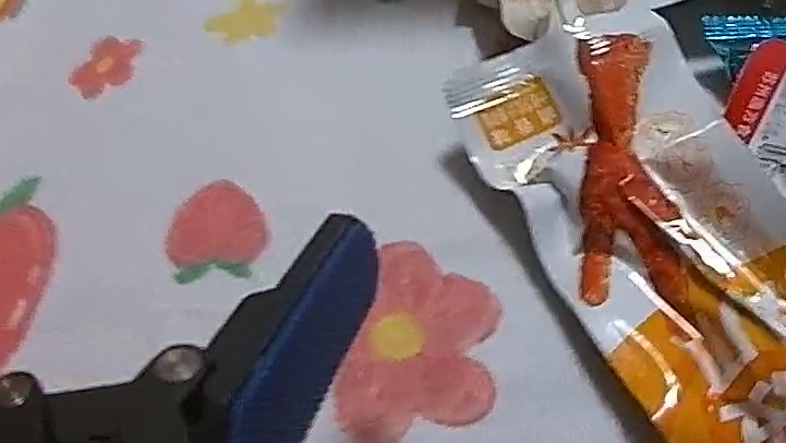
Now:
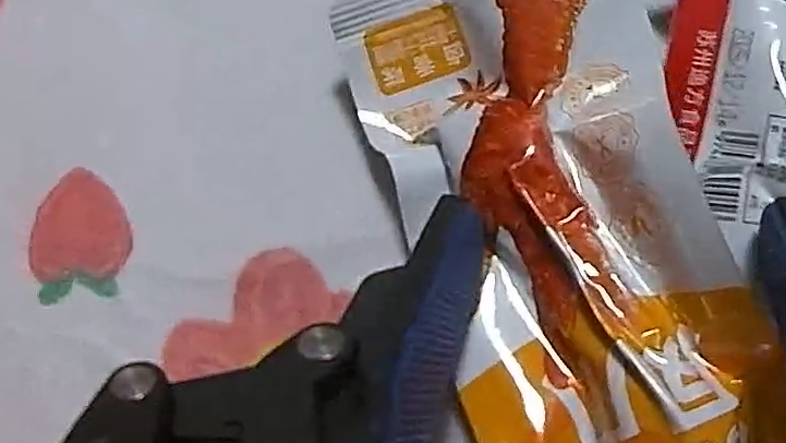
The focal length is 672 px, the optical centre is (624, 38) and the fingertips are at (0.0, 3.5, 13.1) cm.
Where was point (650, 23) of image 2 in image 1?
[698, 81]
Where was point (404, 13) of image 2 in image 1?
[504, 87]
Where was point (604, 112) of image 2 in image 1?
[680, 139]
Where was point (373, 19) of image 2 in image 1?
[479, 91]
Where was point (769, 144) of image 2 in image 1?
out of view
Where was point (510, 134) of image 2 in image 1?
[614, 161]
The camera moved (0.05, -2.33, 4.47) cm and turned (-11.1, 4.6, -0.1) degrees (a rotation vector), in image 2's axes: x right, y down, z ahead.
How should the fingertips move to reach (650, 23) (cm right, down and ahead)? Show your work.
In image 1: (698, 81)
Lens distortion: small
Without the rotation = (698, 81) rotated by (11.1, -4.6, 0.1) degrees = (644, -50)
Shift in y = -50 - 23 = -73 px
Pixels from centre = -50 - 38 = -88 px
Depth = (focal length * move down - pixels from centre * move ahead) / shift = (672 * (-2.33) - (-88) * 4.47) / (-73) = (-1565.76 - (-393.36)) / (-73) = -1172.4 / (-73) = 16.1 cm
Right of the camera = (x - centre x) * depth / focal length = (650 - 624) * 16.1 / 672 = 0.6 cm
Down from the camera = (y - centre y) * depth / focal length = (23 - 38) * 16.1 / 672 = -0.4 cm
Offset = (right, down, depth) - fingertips = (0.6, -0.4, 16.1) - (0.0, 3.5, 13.1) = (0.6, -3.9, 3.0) cm
Between the fingers? no
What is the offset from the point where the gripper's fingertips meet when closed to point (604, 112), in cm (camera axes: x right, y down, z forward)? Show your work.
In image 1: (680, 139)
Lens distortion: small
Without the rotation = (680, 139) rotated by (11.1, -4.6, 0.1) degrees = (625, 8)
Shift in y = 8 - 112 = -104 px
Pixels from centre = 8 - 38 = -30 px
Depth = (focal length * move down - pixels from centre * move ahead) / shift = (672 * (-2.33) - (-30) * 4.47) / (-104) = (-1565.76 - (-134.1)) / (-104) = -1431.66 / (-104) = 13.8 cm
Right of the camera = (x - centre x) * depth / focal length = (604 - 624) * 13.8 / 672 = -0.4 cm
Down from the camera = (y - centre y) * depth / focal length = (112 - 38) * 13.8 / 672 = 1.5 cm
Offset = (right, down, depth) - fingertips = (-0.4, 1.5, 13.8) - (0.0, 3.5, 13.1) = (-0.4, -2.0, 0.7) cm
Between the fingers? maybe
